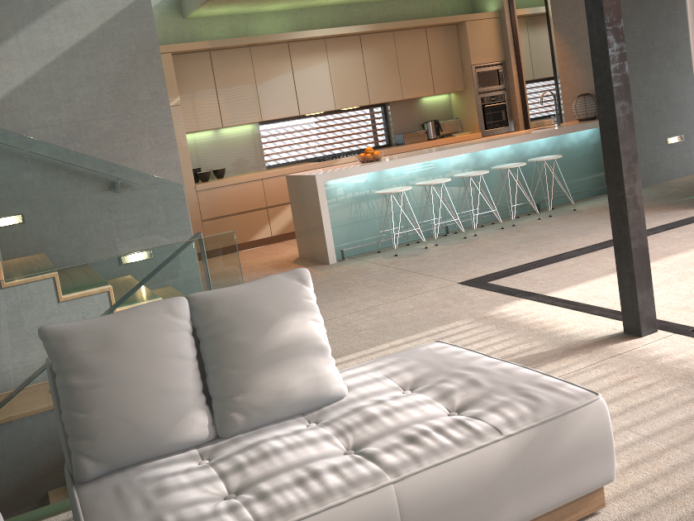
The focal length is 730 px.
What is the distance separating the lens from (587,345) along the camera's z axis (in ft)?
13.0

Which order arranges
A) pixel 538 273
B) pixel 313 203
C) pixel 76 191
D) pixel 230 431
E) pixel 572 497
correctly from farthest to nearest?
pixel 313 203
pixel 538 273
pixel 76 191
pixel 230 431
pixel 572 497

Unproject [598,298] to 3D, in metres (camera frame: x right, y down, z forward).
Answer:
(1.64, 0.24, 4.83)

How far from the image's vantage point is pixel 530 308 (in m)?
4.78

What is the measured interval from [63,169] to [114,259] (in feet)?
7.08

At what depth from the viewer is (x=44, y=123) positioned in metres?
5.96

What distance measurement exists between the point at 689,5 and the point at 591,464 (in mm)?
5876

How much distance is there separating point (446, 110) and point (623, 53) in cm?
717

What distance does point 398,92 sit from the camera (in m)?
9.95

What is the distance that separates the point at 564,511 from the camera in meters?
2.38

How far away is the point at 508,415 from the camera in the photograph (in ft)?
7.56

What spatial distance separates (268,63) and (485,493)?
773 cm

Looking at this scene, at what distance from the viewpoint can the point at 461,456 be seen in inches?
84.6

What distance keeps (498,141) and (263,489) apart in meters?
6.51

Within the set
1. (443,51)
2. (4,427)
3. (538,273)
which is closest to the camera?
(4,427)

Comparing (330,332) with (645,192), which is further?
(645,192)

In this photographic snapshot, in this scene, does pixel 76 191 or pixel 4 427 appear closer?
pixel 4 427

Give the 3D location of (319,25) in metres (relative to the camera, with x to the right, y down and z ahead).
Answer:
(-0.38, -3.21, 9.75)

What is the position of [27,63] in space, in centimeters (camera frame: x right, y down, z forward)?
(-263, -162, 585)

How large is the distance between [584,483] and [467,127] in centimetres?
872

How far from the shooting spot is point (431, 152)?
7.66m

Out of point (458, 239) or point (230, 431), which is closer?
point (230, 431)

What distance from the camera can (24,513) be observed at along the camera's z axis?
2.95 metres
